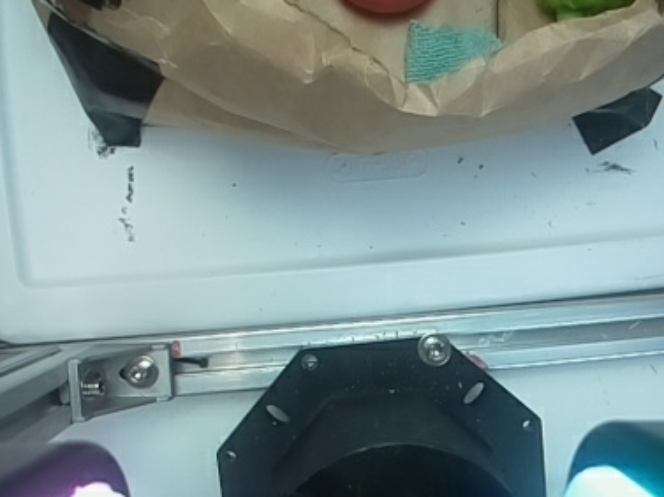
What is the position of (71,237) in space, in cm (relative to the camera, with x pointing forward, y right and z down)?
(29.5, -13.4, -0.6)

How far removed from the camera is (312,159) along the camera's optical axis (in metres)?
0.29

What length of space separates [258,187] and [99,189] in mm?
82

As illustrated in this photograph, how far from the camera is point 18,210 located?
0.30m

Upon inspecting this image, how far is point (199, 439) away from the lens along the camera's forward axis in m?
0.29

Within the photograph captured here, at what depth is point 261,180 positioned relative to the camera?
0.956 feet

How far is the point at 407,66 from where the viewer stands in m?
0.29

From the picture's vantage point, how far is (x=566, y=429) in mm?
279

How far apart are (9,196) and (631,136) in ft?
1.04

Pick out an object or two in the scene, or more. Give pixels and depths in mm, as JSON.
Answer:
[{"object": "cloth", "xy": [446, 46], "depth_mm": 284}, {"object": "metal rail", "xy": [502, 342], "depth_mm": 282}]

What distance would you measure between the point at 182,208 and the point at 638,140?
22.9cm

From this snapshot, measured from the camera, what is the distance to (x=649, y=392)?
0.28 metres

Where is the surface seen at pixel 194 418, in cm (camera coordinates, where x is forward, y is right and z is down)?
(28.8, -6.9, 8.5)

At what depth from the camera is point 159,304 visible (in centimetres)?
29.0

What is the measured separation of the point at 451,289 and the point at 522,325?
3.8 cm
